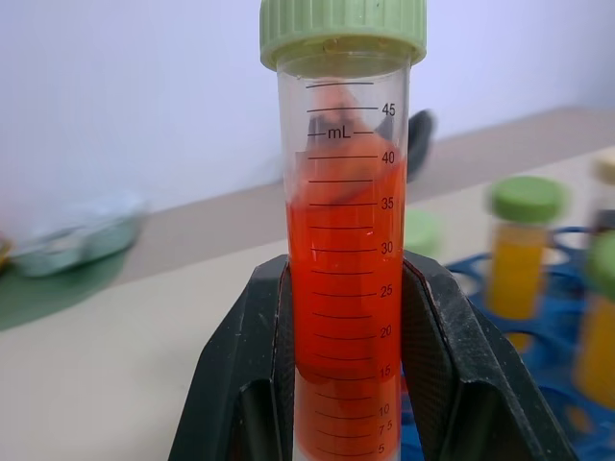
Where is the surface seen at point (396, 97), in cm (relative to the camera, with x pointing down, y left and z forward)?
(-2.5, -1.7, 7.1)

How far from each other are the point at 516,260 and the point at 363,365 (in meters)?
0.169

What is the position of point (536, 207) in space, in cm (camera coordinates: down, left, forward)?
(-1.3, -11.9, 19.4)

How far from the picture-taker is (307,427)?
0.091 meters

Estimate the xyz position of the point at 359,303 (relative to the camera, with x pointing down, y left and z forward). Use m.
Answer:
(0.015, -0.011, 0.078)

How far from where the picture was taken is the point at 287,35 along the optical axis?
0.065 meters

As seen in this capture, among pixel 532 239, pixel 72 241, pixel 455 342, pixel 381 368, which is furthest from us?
pixel 72 241

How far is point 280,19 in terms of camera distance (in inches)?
2.60

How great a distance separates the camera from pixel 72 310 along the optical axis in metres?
0.399

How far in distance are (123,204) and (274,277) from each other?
1.911 feet

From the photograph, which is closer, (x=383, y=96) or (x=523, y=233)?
(x=383, y=96)

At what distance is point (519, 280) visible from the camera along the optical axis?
0.217m

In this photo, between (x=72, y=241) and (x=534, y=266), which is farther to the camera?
(x=72, y=241)

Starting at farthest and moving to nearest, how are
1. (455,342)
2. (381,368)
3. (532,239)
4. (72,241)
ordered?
1. (72,241)
2. (532,239)
3. (381,368)
4. (455,342)

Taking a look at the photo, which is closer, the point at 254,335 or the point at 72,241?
the point at 254,335

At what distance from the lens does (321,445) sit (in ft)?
0.298

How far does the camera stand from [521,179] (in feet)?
0.714

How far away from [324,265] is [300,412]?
0.133 feet

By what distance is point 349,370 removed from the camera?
83mm

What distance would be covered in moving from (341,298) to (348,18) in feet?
0.169

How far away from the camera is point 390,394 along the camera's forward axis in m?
0.087

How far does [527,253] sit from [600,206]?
7.1cm
